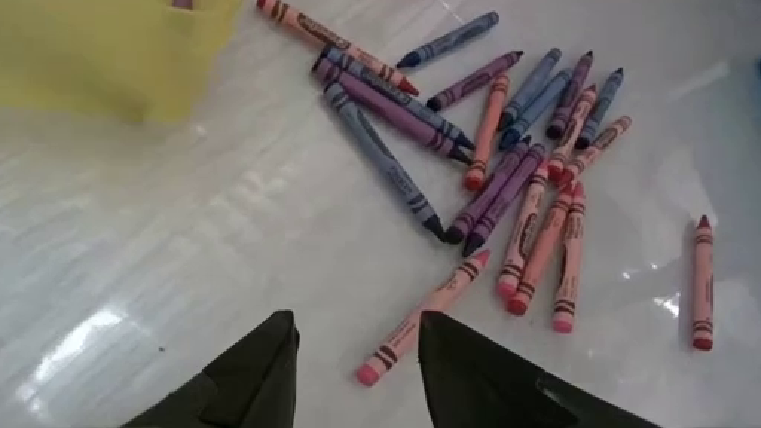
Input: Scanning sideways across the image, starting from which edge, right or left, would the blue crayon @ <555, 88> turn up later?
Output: left
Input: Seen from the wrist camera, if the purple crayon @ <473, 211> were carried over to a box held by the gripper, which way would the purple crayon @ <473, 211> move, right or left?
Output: left
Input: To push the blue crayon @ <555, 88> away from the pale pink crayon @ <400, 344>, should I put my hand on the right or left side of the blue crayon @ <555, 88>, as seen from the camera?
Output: left
